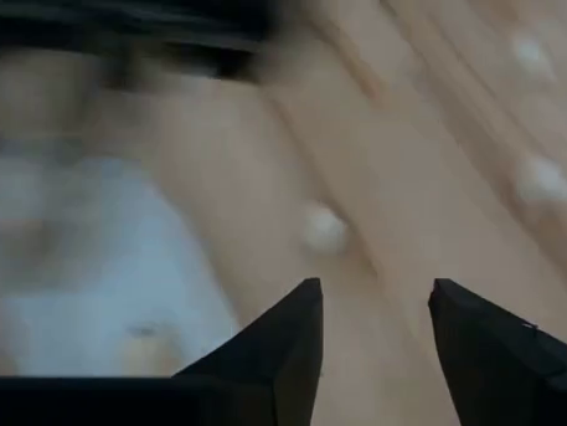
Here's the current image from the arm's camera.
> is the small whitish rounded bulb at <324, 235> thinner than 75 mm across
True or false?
True.
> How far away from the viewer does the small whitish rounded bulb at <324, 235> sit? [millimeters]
Approx. 337 mm.
